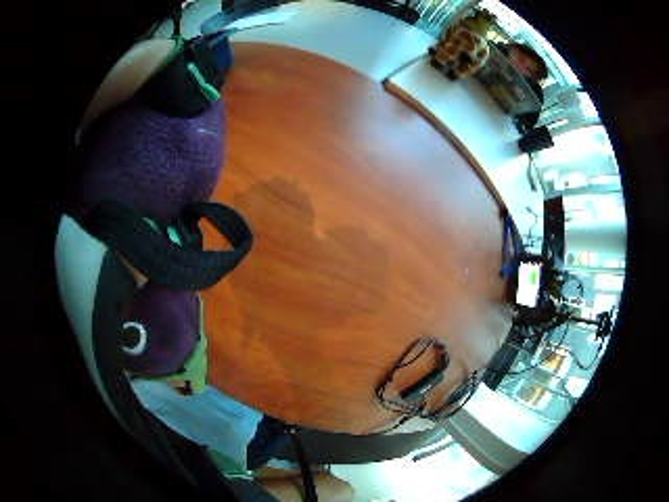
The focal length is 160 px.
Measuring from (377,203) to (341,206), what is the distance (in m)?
0.05

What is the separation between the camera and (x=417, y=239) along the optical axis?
0.717 ft

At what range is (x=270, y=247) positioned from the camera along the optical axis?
18.5 cm

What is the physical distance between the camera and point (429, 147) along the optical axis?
8.70 inches

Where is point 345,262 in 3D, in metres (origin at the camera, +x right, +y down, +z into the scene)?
(0.008, 0.027, 0.201)

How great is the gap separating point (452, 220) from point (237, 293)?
346 millimetres

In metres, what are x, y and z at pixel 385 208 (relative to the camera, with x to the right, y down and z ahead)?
(0.064, -0.046, 0.210)

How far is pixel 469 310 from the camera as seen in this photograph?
245mm

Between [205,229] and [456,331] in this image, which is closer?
[205,229]

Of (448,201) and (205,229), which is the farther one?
(448,201)

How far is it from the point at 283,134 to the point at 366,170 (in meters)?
0.13

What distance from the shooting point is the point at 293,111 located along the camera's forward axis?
0.19 m

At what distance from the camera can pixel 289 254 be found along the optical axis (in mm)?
189

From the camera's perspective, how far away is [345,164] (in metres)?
0.20

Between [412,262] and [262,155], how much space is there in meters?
0.26

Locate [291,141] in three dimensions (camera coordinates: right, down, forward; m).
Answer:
(-0.066, -0.139, 0.189)

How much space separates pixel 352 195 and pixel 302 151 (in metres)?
0.09

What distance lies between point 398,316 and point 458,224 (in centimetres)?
18.7

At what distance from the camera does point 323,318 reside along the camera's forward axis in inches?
7.79

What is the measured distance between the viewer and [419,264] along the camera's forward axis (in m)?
0.22
